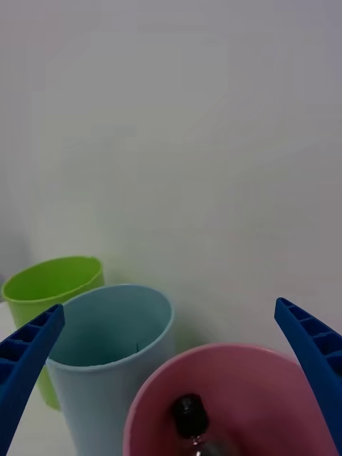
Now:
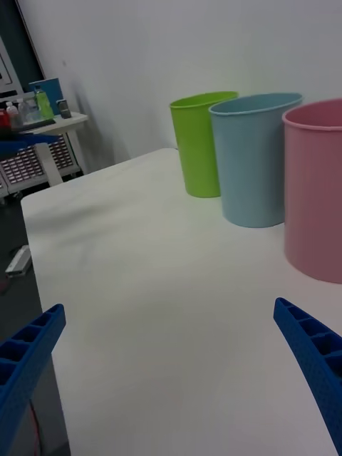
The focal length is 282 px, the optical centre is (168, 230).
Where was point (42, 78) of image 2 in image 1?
out of view
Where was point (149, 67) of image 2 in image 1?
[17, 199]
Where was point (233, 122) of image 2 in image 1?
[67, 377]
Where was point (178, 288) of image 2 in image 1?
out of view
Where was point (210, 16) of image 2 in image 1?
[71, 170]
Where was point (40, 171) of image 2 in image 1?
out of view
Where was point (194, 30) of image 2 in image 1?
[56, 178]
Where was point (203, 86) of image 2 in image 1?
[72, 236]
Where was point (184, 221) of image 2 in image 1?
out of view
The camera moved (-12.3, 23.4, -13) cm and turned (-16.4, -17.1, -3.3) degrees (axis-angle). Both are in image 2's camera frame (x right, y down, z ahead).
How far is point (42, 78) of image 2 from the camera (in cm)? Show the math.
Same point in image 1: out of view, so can't triangulate
Estimated depth: about 317.6 cm
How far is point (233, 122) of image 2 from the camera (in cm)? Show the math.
Same point in image 1: (67, 377)
Lens distortion: small
Without the rotation = (67, 377) rotated by (16.4, 17.1, 3.3) degrees = (156, 277)
Disparity in y = 277 - 122 = 155 px
Pixels from centre = 277 - 230 = 47 px
Depth = (focal length * move down - pixels from centre * move ahead) / disparity = (282 * 23.4 - 47 * (-13)) / 155 = (6598.8 - (-611)) / 155 = 7209.8 / 155 = 46.5 cm
